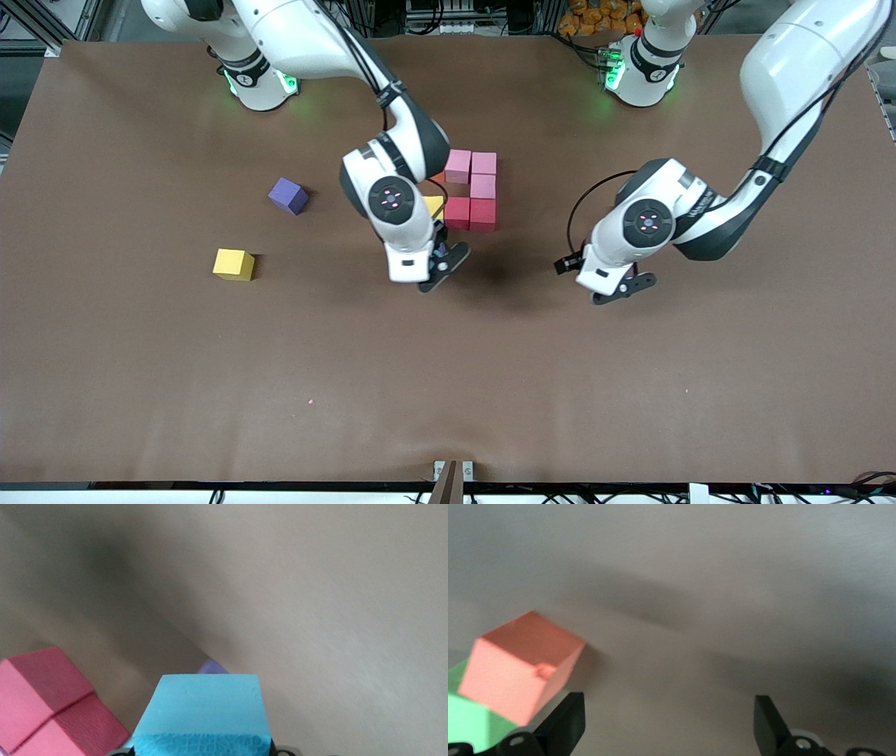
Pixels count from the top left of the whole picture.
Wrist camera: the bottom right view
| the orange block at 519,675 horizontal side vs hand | Left |
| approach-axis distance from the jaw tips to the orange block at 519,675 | 5.5 cm |
